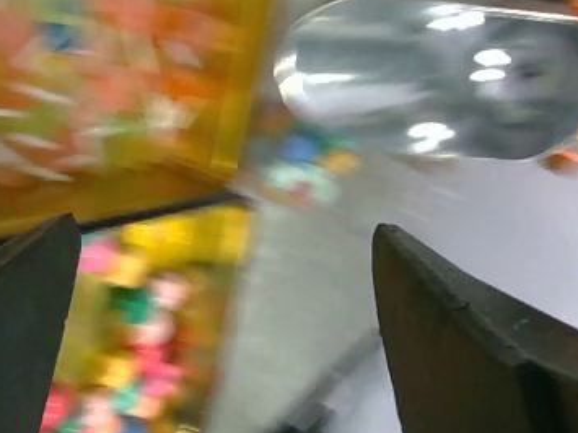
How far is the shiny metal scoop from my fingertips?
Around 4.3 inches
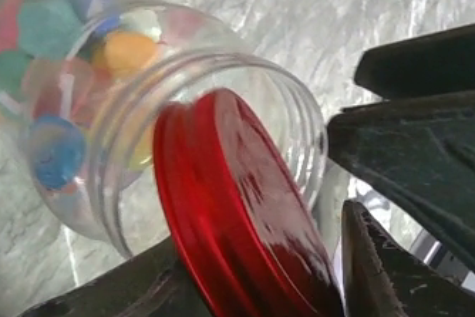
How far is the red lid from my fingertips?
Around 2.1 inches
